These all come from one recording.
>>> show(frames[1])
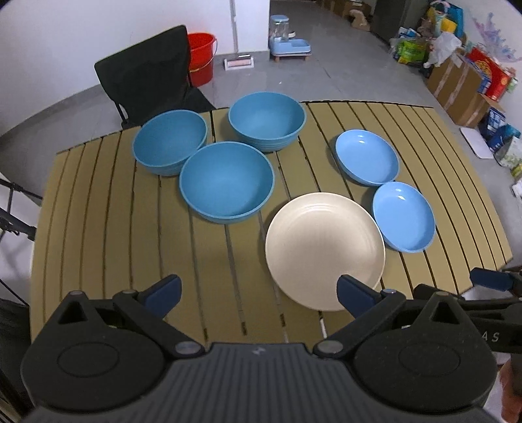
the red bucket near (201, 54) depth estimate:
112.4 centimeters.
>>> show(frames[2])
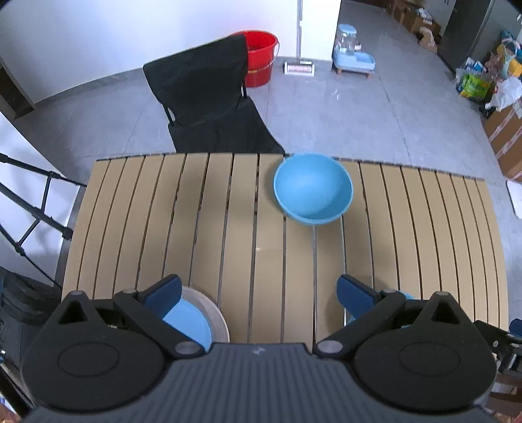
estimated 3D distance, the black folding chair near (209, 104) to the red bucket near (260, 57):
54.2 centimeters.
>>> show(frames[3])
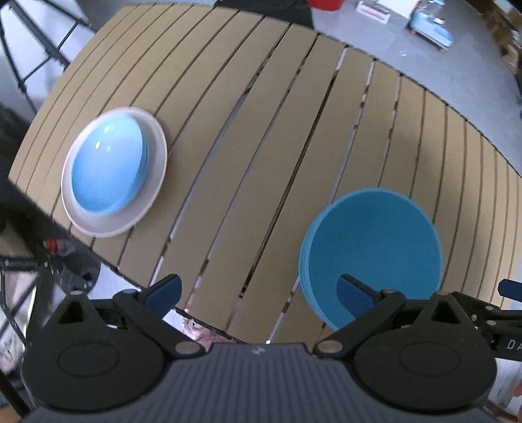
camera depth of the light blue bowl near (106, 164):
32.4 centimeters.
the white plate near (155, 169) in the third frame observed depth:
31.7 centimeters.
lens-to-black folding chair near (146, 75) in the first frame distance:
69.8 centimeters.
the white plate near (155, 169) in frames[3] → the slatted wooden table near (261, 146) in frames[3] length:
15.7 centimeters.
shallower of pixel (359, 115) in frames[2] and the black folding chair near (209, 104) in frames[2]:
The black folding chair near (209, 104) in frames[2].
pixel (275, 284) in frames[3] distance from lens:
32.9 centimeters.
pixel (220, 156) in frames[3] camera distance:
34.5 centimeters.
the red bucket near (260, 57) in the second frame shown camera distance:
108.8 centimeters.
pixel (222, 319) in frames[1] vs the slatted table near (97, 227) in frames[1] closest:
Pixel (222, 319) in frames[1].
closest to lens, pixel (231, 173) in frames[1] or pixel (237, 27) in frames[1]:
Pixel (231, 173) in frames[1].
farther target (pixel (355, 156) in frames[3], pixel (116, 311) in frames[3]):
Pixel (355, 156) in frames[3].
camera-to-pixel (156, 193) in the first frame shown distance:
43.3 centimeters.
